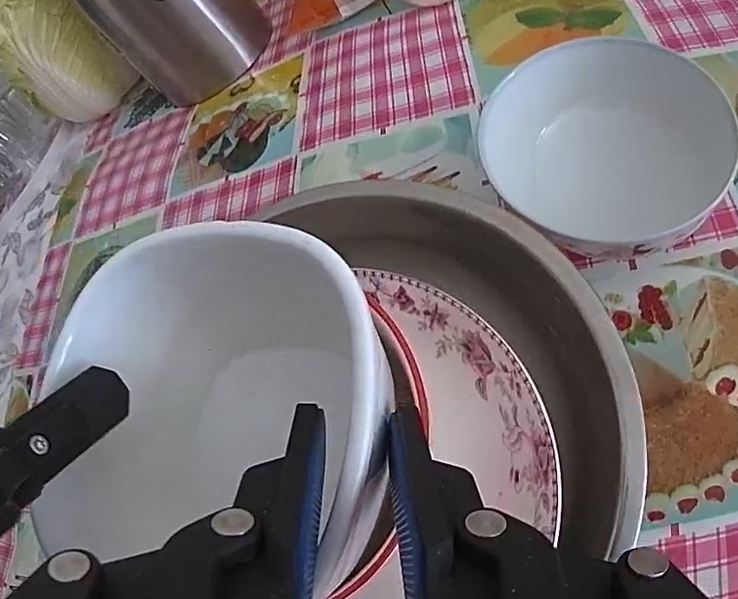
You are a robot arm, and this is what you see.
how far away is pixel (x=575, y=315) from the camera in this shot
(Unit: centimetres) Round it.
17 centimetres
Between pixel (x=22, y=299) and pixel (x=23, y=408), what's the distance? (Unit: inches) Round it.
5 inches
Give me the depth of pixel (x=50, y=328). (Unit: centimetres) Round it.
40 centimetres
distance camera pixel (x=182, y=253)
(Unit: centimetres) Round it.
15 centimetres
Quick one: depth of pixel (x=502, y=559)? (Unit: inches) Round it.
3 inches
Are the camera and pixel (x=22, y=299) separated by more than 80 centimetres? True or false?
False
